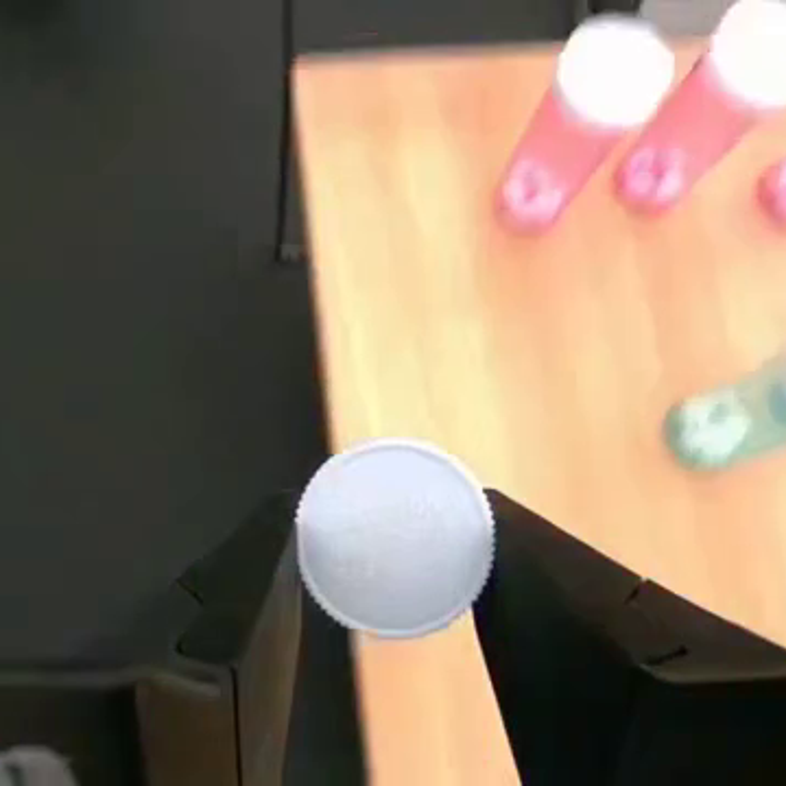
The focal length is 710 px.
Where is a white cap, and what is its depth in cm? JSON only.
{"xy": [398, 538], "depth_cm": 10.3}
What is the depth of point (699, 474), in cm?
21.0
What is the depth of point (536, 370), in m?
0.215
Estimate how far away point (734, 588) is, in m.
0.202
